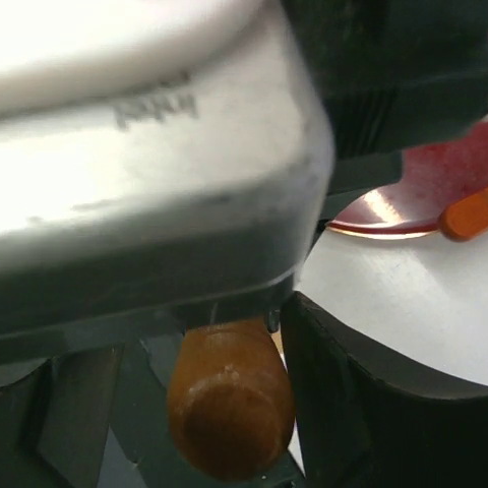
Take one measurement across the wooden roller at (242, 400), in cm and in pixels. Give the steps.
Real span ≈ 2.6 cm
Opposite edges: (168, 411), (291, 393)
Span in pixels = √((291 − 168)² + (411 − 393)²) = 124 px
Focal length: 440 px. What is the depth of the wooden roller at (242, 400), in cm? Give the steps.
Depth = focal length × real span / span in pixels = 440 × 2.6 / 124 = 9.2 cm
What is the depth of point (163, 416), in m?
0.399
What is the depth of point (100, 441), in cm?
10.4
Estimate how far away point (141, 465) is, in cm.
39.8
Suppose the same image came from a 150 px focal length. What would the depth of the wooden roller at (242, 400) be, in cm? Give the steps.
Depth = focal length × real span / span in pixels = 150 × 2.6 / 124 = 3.1 cm
